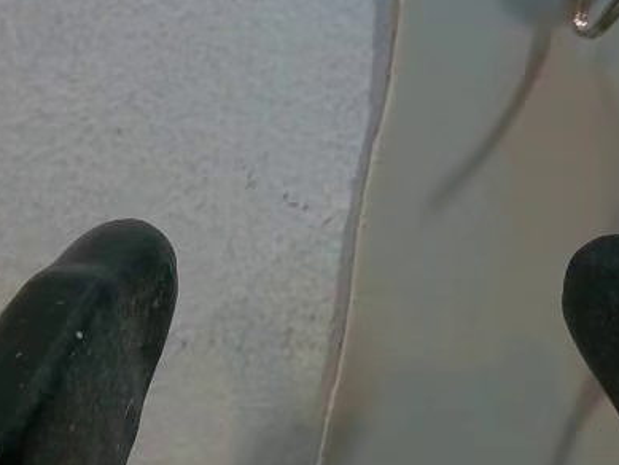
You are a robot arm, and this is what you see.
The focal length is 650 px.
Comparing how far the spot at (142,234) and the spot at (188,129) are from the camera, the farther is the spot at (188,129).
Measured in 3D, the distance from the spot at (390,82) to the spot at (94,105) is 76 millimeters.
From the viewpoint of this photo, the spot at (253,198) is 173 millimeters away.
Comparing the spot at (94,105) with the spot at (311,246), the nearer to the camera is the spot at (94,105).
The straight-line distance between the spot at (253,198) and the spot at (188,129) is 25 millimeters.
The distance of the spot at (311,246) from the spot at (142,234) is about 86 millimeters.
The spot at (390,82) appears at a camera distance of 171 millimeters.
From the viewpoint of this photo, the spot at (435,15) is 168 millimeters away.
